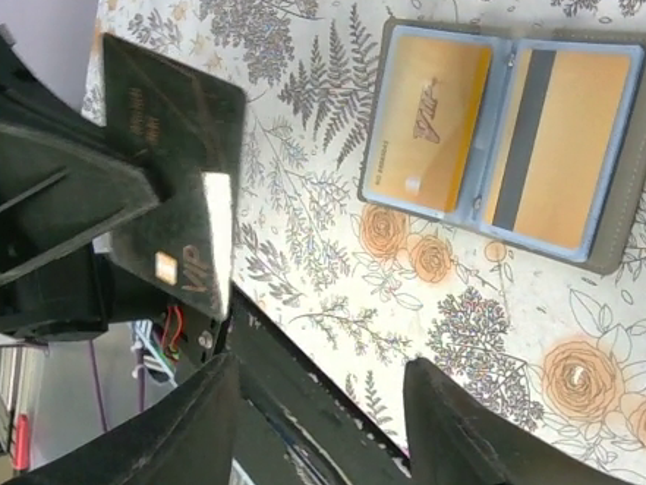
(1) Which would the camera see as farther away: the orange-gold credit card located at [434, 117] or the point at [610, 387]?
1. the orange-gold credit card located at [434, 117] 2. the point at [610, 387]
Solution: 1.
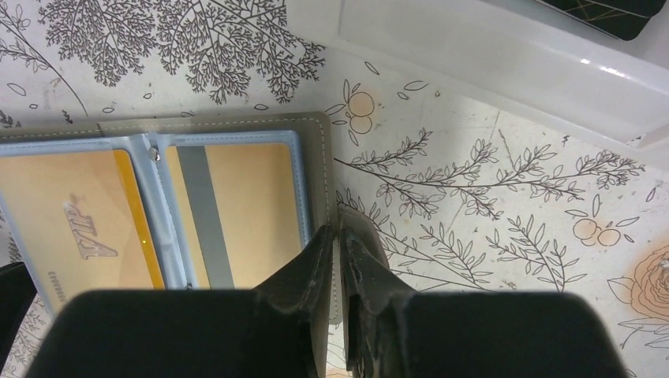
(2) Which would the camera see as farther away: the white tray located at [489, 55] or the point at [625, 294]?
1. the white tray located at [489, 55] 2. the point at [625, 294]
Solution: 2.
